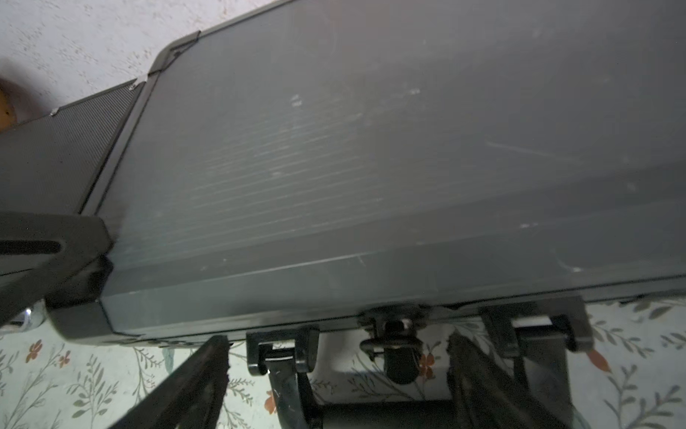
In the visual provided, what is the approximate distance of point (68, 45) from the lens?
35.5 cm

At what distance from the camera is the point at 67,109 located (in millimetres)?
303

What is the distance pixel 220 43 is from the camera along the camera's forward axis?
17.8 cm

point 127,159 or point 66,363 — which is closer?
point 127,159

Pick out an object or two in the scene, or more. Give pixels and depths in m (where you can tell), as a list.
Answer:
- black handle [371,419]: 0.126 m
- small black catch [390,350]

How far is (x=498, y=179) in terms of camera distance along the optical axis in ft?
0.265

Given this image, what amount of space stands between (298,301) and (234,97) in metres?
0.116

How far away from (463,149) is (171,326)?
131 mm

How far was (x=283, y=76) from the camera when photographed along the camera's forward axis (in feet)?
0.453

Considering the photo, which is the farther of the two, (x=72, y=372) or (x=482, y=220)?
(x=72, y=372)

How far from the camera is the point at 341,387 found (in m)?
0.153

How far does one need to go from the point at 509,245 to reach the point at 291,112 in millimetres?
105

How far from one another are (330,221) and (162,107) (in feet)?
0.488

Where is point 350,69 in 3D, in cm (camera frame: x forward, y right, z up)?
(12.5, 0.4, 6.8)

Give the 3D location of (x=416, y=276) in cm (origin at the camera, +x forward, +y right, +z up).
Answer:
(8.0, 2.3, -1.8)

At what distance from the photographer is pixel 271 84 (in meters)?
0.138

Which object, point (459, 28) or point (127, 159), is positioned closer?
point (459, 28)

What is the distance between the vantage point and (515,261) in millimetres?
75
